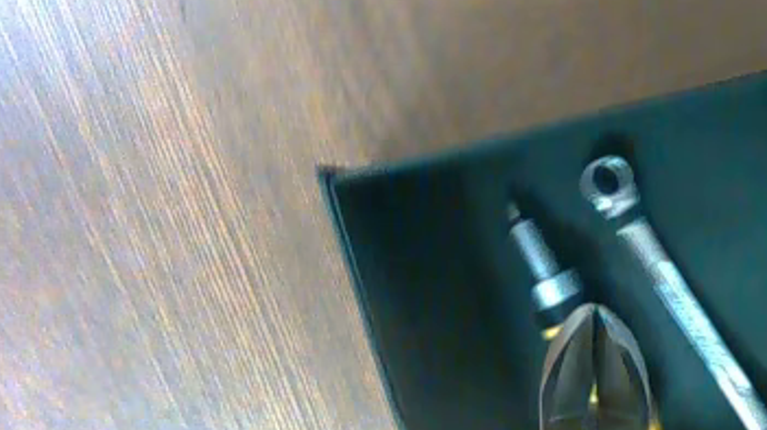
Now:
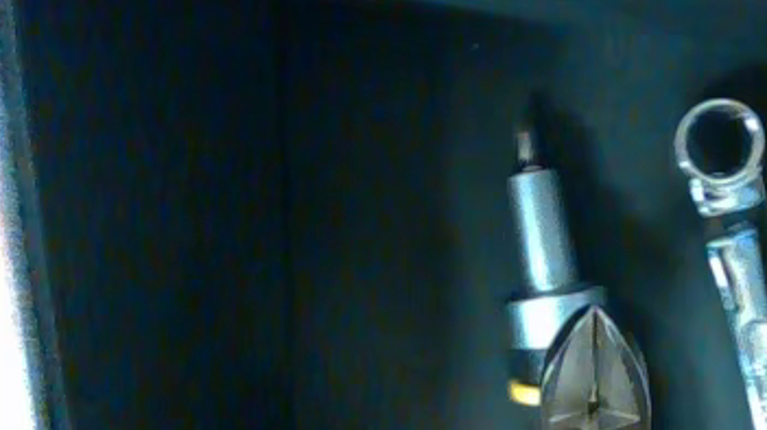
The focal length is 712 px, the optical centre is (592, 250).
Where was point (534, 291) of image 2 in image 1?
[541, 279]
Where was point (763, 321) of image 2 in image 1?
[660, 261]
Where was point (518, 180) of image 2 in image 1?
[516, 228]
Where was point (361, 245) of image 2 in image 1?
[443, 288]
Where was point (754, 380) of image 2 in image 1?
[667, 294]
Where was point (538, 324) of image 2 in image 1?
[547, 294]
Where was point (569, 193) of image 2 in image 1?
[540, 227]
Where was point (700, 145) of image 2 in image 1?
[598, 182]
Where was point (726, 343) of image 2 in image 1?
[648, 280]
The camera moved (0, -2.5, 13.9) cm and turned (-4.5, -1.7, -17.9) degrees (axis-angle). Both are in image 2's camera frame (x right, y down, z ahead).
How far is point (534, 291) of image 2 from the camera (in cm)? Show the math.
In image 1: (541, 279)
Lens distortion: small
Without the rotation = (541, 279) rotated by (4.5, 1.7, 17.9) degrees = (564, 210)
Disparity in y = 210 − 291 = -81 px
Pixels from centre = 210 − 250 = -40 px
Depth = (focal length × move down − pixels from centre × move ahead) ÷ disparity = (712 × (-2.5) − (-40) × 13.9) ÷ (-81) = (-1780 − (-556)) ÷ (-81) = -1224 ÷ (-81) = 15.1 cm
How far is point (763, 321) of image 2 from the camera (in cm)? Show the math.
In image 1: (660, 261)
Lens distortion: small
Without the rotation = (660, 261) rotated by (4.5, 1.7, 17.9) degrees = (683, 230)
Disparity in y = 230 − 321 = -91 px
Pixels from centre = 230 − 250 = -20 px
Depth = (focal length × move down − pixels from centre × move ahead) ÷ disparity = (712 × (-2.5) − (-20) × 13.9) ÷ (-91) = (-1780 − (-278)) ÷ (-91) = -1502 ÷ (-91) = 16.5 cm
